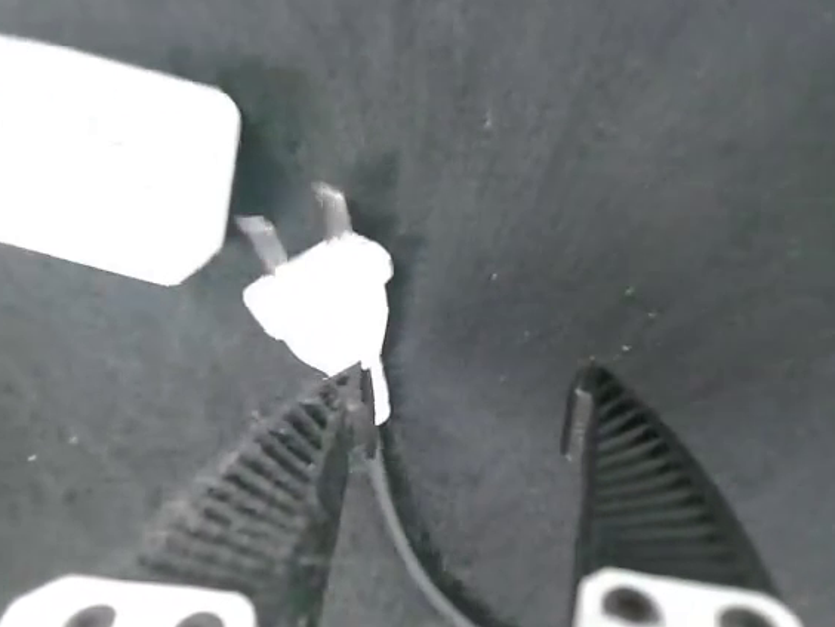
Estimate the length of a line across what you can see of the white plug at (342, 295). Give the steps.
Actual span ≈ 2.6 cm
Endpoints: (285, 341), (390, 257)
Span in pixels = √((390 - 285)² + (341 - 257)²) = 134 px
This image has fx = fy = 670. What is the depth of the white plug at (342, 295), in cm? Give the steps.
Distance = focal length · actual span / span in pixels = 670 · 2.6 / 134 = 13.0 cm
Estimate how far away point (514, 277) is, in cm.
12.7
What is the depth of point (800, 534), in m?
0.15
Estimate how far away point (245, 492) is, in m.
0.10
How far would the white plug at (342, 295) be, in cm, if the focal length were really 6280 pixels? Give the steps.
Distance = focal length · actual span / span in pixels = 6280 · 2.6 / 134 = 121.9 cm
